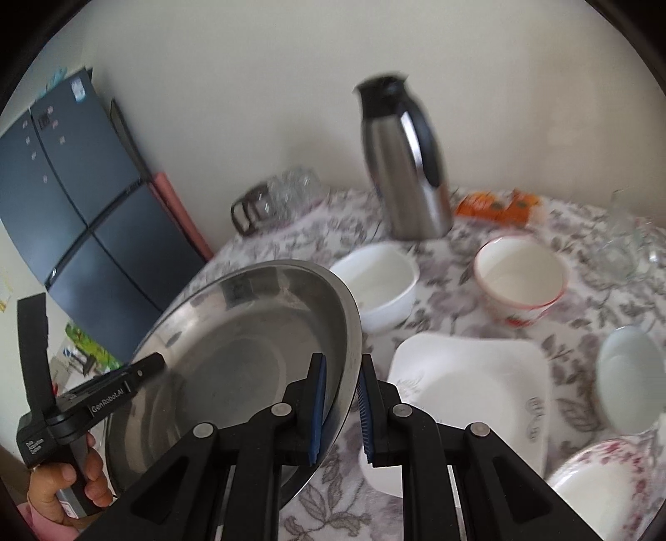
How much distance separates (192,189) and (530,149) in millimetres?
1417

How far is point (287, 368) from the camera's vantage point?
0.16m

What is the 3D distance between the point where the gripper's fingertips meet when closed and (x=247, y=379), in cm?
7.7

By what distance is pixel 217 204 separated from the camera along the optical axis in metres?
1.11

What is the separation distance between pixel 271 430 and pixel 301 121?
0.73 m

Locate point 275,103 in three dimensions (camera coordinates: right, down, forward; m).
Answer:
(-0.175, -0.539, 0.564)

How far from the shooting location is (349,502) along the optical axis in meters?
0.19

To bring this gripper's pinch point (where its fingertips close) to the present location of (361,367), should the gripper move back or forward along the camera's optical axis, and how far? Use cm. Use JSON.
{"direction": "back", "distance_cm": 2.3}

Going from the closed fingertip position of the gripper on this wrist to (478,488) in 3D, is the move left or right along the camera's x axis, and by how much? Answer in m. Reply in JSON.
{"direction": "right", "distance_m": 0.035}

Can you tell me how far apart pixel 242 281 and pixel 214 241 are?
4.659 ft

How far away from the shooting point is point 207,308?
21.8 cm

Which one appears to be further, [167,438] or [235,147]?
[235,147]

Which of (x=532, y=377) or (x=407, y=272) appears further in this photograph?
(x=407, y=272)

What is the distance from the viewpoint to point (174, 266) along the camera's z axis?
4.247 ft

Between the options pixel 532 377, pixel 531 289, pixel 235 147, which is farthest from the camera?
pixel 235 147

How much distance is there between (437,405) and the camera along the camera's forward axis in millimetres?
224

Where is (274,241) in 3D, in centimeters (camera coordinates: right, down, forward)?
(-15.5, -12.7, 60.2)

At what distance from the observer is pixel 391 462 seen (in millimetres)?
64

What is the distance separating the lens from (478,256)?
26.2cm

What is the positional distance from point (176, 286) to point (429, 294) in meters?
1.48

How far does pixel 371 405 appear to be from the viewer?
0.08m

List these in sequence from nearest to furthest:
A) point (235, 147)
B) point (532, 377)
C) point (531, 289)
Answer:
point (532, 377) → point (531, 289) → point (235, 147)

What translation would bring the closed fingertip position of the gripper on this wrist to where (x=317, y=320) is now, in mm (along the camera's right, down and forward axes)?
(-14, -19, 40)

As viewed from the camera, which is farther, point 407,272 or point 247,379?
point 407,272

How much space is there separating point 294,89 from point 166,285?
1275 millimetres

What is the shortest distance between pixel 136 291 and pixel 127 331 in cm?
23.3

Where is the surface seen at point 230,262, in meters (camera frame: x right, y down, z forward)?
(-0.275, -0.080, 0.617)
